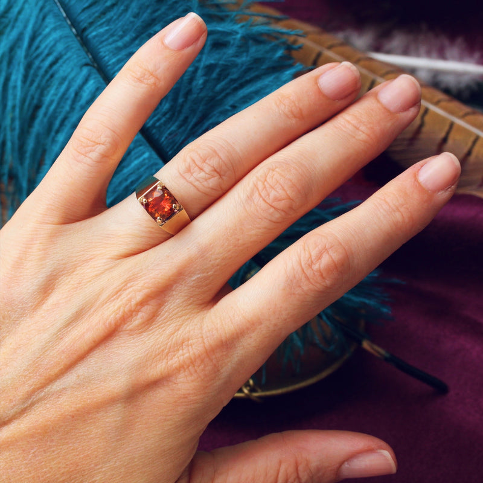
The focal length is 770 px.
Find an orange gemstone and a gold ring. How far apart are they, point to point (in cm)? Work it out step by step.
Orange gemstone: at (160, 203), depth ≈ 21.2 cm
Gold ring: at (162, 205), depth ≈ 21.2 cm
Gap across the image ≈ 0.1 cm
Depth gap = 21.2 − 21.2 = 0.0 cm
Total distance = √(gap across the image² + depth gap²) = √(0.1² + 0.0²) = 0.1 cm
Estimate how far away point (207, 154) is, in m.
0.218
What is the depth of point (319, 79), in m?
0.221
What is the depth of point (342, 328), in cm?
25.3
